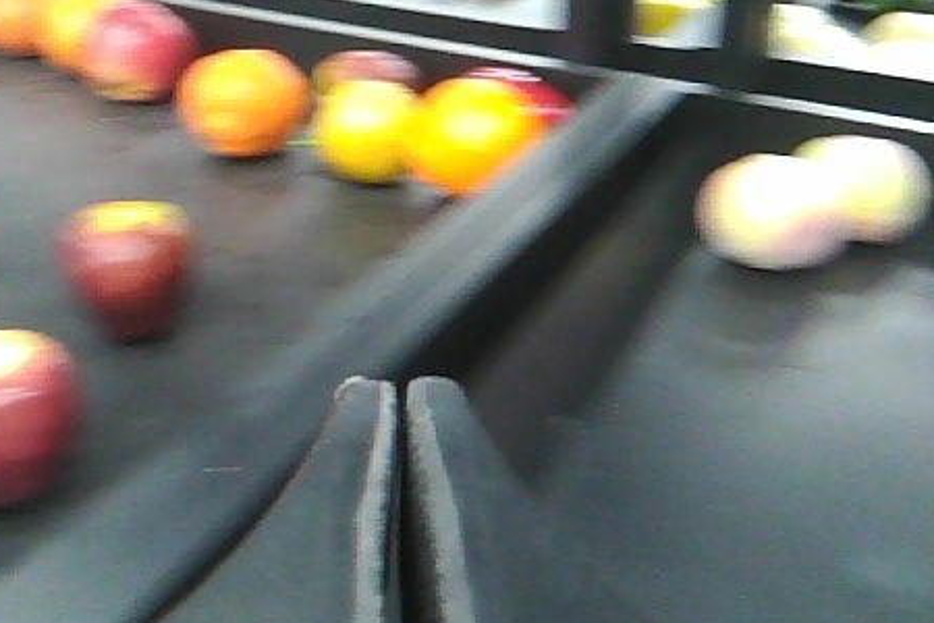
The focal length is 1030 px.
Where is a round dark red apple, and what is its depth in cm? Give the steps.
Position in the image: (127, 252)
Edges: (126, 202), (126, 341)
Span in pixels = 341 - 202 = 139 px
Actual span ~ 8.5 cm
Distance from the camera = focal length * actual span / span in pixels = 1030 * 8.5 / 139 = 63.0 cm
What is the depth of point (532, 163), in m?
0.717
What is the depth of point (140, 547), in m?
0.381
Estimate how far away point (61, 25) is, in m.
1.058
